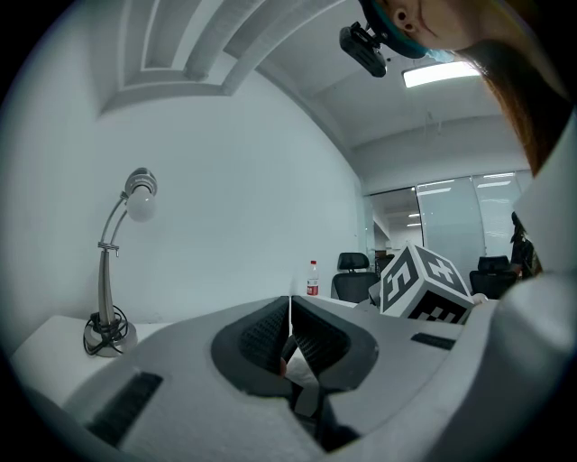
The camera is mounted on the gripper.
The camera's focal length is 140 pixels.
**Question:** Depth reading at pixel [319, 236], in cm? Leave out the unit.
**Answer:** 104

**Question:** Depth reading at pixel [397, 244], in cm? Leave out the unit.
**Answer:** 418

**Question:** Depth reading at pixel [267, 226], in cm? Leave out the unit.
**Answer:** 69

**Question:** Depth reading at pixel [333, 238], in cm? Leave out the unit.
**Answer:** 121

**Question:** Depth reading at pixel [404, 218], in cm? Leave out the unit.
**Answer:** 378

